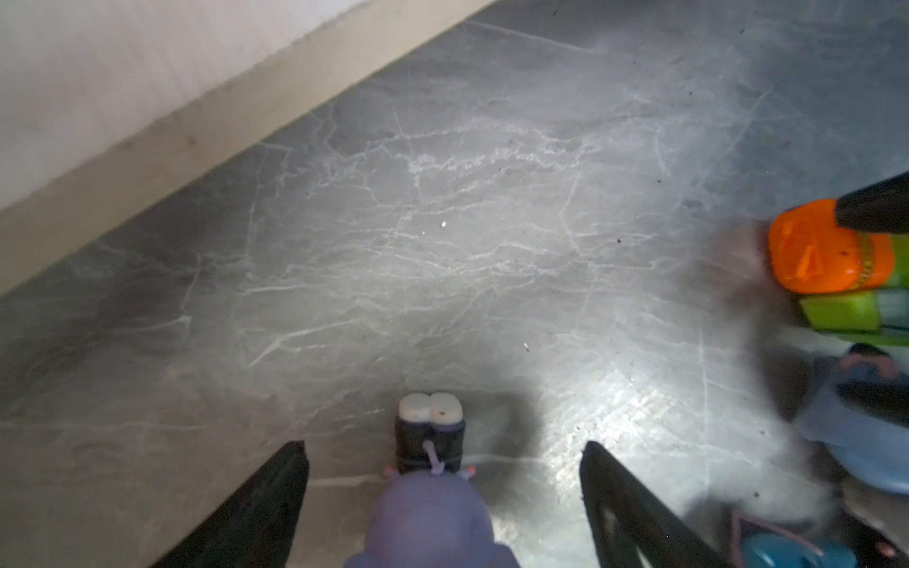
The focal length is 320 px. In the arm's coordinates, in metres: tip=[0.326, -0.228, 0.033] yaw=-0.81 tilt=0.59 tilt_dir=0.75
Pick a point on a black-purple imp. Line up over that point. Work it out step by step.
Black-purple imp: at (427, 511)
Where the gripper would land: (440, 462)
Gap right in the picture ≈ -0.003 m
Gap up in the picture ≈ -0.008 m
Picture right, in the arm's axes = (cos(yaw), sin(yaw)) = (cos(-0.81), sin(-0.81)) = (0.689, -0.724)
Picture up, in the arm's axes = (-sin(yaw), cos(yaw)) = (0.724, 0.689)
Move = gap right × picture right + gap up × picture up = -0.003 × (0.689, -0.724) + (-0.008) × (0.724, 0.689) = (-0.008, -0.003) m
Goal = tip + move = (0.326, -0.228) + (-0.008, -0.003) = (0.318, -0.231) m
Length of the move = √((-0.008)² + (-0.003)²) = 0.009 m
Lined up before moving (within 0.02 m)? 0.009 < 0.02, so yes
